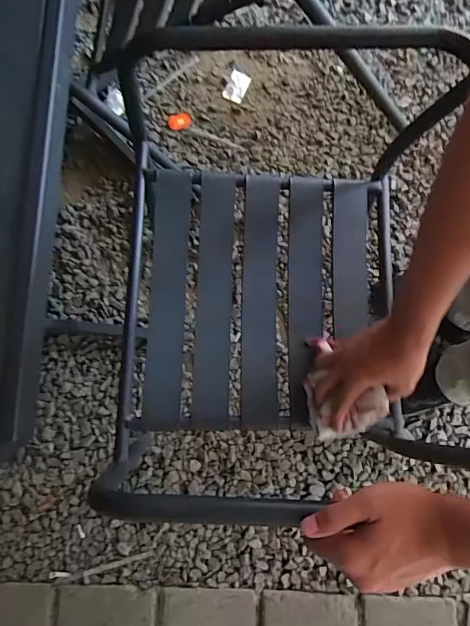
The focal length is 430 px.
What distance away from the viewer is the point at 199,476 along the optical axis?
101.1 cm

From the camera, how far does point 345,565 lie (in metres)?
0.369

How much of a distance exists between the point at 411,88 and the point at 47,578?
1.540 metres

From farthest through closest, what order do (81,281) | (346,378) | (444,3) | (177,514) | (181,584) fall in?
(444,3) > (81,281) > (181,584) > (346,378) > (177,514)

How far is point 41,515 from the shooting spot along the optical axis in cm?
99.2

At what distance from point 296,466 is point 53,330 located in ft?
2.176

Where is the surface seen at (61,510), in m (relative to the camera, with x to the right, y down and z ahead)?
(-0.401, 0.457, 0.994)

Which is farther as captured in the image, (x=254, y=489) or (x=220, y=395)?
(x=254, y=489)

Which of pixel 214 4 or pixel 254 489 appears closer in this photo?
pixel 214 4

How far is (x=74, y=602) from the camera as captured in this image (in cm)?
95.3

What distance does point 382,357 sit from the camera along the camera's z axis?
519mm

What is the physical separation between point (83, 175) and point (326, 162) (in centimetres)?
65.5

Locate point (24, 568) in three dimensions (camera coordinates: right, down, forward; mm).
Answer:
(-474, 576, 967)

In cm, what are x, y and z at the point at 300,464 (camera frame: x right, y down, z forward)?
(15.5, 36.1, 102.2)

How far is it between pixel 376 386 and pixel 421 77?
1.043 meters

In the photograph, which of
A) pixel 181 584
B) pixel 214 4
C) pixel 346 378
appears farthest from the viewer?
pixel 181 584

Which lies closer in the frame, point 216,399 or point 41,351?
point 216,399

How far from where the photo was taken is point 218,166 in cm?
116.2

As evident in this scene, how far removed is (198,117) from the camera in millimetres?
1187

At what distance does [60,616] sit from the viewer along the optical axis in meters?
0.946

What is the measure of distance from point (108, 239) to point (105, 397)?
0.407 meters

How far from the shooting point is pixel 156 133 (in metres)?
1.176

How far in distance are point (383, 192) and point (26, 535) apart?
104.5 cm
